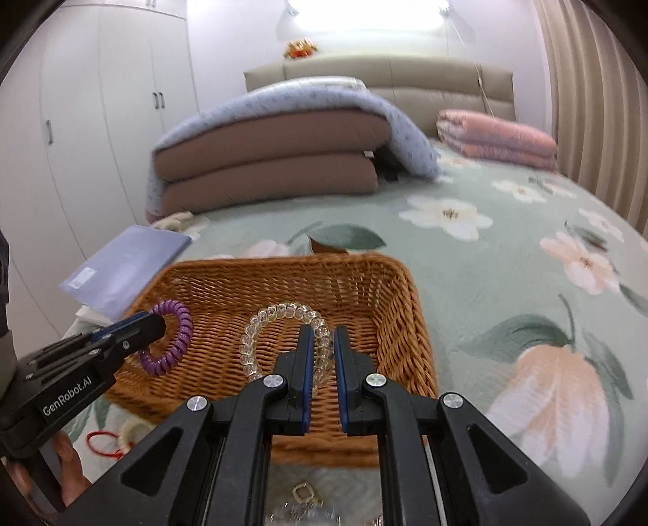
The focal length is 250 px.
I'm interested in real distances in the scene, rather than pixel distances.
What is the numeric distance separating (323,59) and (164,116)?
3.673 feet

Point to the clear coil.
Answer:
[280,320]

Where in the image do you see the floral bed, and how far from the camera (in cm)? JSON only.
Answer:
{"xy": [506, 275], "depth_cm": 28.1}

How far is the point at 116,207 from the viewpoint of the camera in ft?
3.11

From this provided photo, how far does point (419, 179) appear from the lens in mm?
650

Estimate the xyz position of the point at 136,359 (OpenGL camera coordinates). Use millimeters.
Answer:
(-183, -88, -180)

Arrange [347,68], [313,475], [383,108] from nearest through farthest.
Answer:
[313,475] < [383,108] < [347,68]

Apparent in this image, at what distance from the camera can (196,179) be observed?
0.58m

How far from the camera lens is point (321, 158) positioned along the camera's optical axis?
548 mm

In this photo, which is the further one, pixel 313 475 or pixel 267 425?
pixel 313 475

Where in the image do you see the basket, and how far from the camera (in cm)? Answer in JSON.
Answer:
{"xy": [401, 307], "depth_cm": 19.4}

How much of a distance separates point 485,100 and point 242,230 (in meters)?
1.77

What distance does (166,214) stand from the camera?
61.4 centimetres

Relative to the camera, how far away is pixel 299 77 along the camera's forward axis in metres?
1.24

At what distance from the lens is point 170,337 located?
9.41 inches

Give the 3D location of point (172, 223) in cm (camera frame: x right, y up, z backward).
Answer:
(-34.5, 10.6, -48.9)

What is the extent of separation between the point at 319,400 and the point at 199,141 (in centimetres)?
62.8

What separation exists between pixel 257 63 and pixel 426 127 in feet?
4.25

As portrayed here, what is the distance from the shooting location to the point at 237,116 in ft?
1.62

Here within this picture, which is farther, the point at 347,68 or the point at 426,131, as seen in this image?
the point at 426,131
